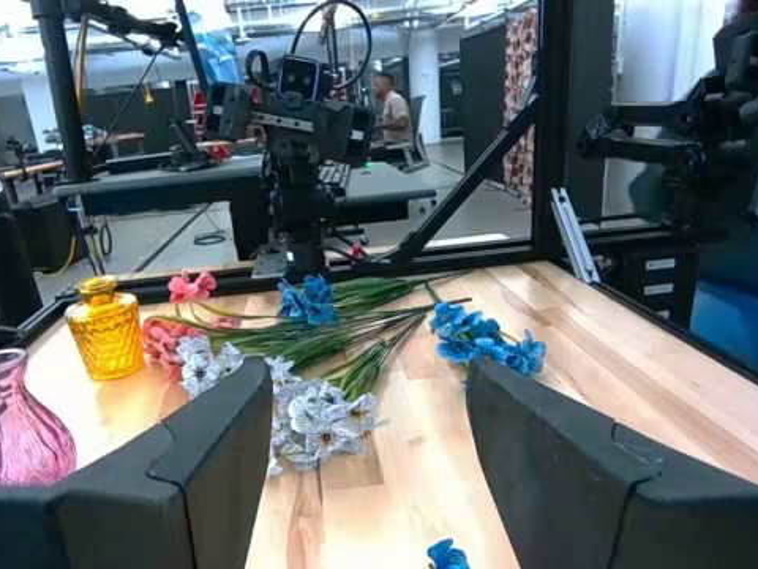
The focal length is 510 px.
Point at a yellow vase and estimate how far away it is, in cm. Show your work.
Position in the image: (101, 316)
Endpoints: (90, 278), (123, 375)
Apparent span = √((123 - 90)² + (375 - 278)²) = 102 px
Actual span ≈ 10.8 cm
Distance = focal length × actual span / apparent span = 510 × 10.8 / 102 = 54.0 cm
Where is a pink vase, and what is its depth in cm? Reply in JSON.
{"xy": [24, 440], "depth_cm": 34.1}
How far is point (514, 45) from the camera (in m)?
4.200
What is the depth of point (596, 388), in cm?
43.3
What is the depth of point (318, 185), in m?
0.704
